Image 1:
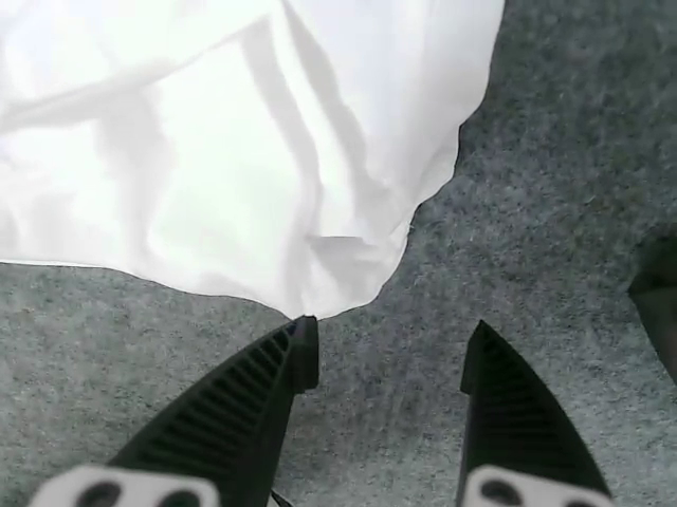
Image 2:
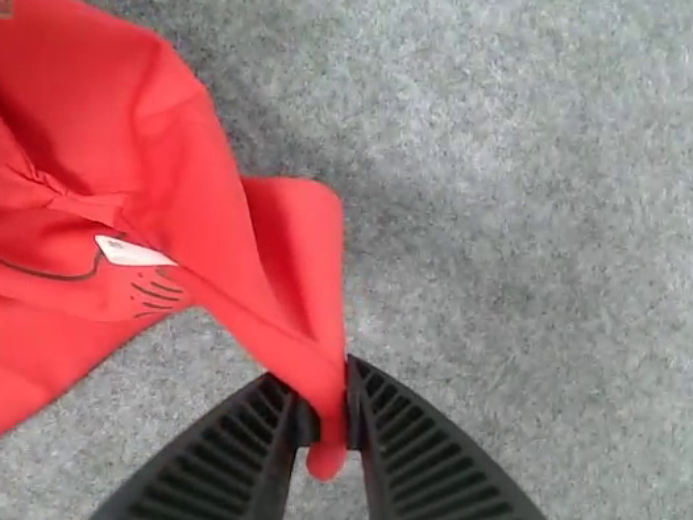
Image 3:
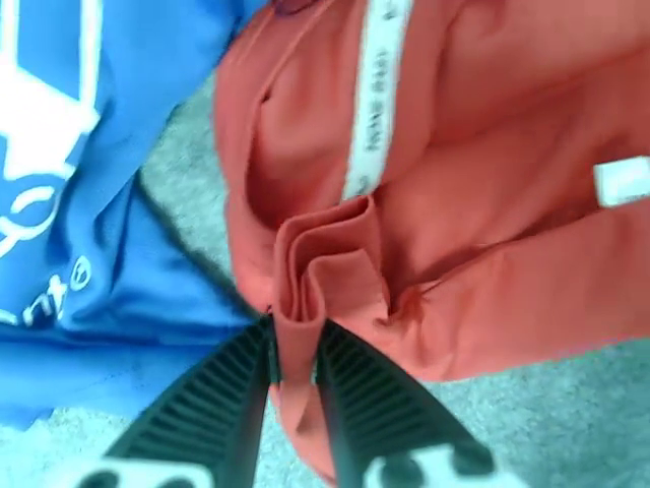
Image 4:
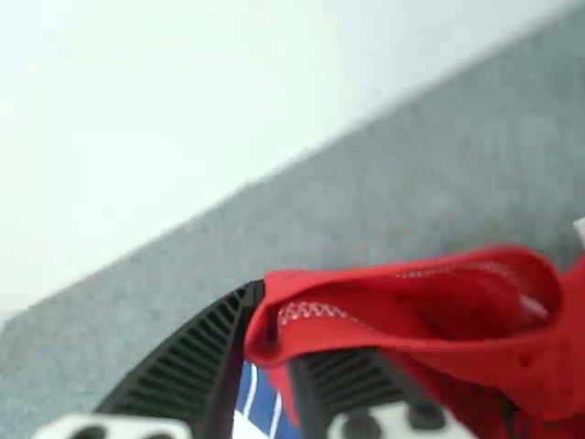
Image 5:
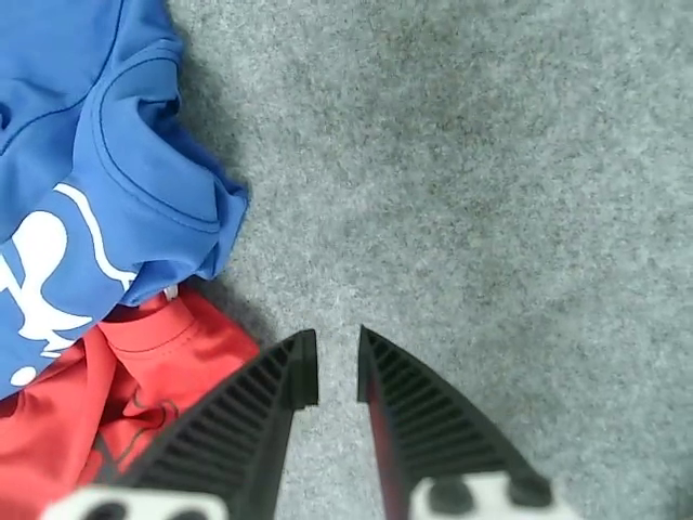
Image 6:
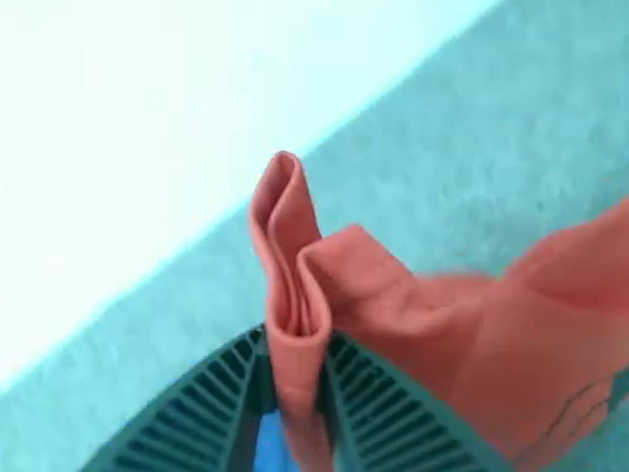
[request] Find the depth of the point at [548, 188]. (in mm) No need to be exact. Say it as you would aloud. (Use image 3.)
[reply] One hundred sixty-two millimetres
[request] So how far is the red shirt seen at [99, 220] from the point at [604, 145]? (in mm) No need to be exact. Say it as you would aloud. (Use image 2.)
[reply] Two hundred forty millimetres
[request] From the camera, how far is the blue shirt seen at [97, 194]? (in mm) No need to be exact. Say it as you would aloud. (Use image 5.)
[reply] One hundred ninety-five millimetres
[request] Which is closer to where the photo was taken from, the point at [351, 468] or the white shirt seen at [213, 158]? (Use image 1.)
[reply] The white shirt seen at [213, 158]
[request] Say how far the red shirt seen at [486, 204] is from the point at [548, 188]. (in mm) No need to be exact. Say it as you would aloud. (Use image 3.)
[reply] Twenty-two millimetres
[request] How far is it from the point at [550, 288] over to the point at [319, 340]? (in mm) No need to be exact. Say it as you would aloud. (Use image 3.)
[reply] Ninety-two millimetres
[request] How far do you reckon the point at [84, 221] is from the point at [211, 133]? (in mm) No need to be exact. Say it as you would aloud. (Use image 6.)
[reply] One hundred thirty-nine millimetres
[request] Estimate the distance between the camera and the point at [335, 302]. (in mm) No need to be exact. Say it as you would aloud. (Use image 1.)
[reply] One hundred sixty-nine millimetres
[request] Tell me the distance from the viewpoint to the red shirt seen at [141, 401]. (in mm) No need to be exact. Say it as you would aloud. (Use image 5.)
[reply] Two hundred forty millimetres
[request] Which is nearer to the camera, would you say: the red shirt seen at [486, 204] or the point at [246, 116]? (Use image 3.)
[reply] The point at [246, 116]
